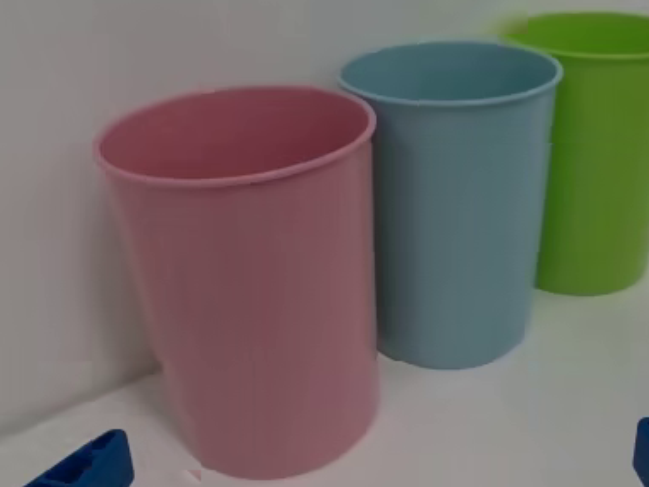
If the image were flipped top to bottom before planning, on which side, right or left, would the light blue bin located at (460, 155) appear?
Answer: right
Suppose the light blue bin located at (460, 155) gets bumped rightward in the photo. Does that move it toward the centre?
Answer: no
